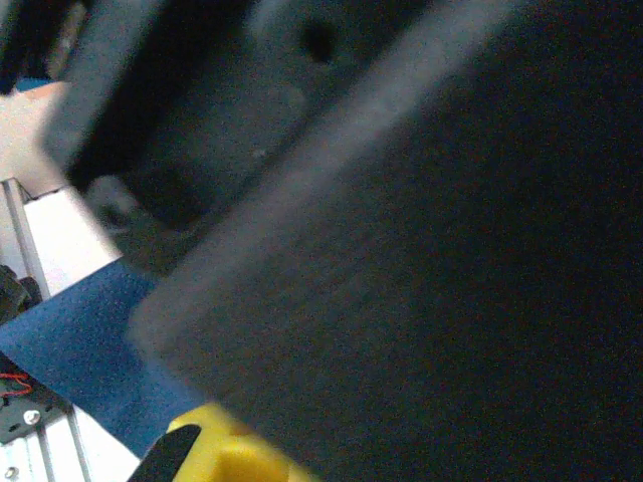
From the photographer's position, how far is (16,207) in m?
0.592

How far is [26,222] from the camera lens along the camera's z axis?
22.71 inches

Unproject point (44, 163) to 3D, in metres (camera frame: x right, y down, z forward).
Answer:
(-0.451, -0.128, 0.641)

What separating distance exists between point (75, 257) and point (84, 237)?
0.115 ft

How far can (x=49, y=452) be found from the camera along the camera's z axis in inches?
15.76

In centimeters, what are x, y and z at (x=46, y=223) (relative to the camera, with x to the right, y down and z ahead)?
(-40.4, -2.6, 57.9)

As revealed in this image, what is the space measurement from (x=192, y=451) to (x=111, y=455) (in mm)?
438

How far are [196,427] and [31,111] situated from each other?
0.690 m

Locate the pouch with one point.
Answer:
[81,346]

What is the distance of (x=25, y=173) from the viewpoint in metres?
0.637

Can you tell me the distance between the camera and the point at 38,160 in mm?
632

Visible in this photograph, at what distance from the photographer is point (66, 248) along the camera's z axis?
55.3 centimetres

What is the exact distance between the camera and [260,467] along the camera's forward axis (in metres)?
0.061

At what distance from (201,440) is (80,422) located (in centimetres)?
46.0

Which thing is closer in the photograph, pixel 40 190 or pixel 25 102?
pixel 25 102

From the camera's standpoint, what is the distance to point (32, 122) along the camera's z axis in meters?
0.588
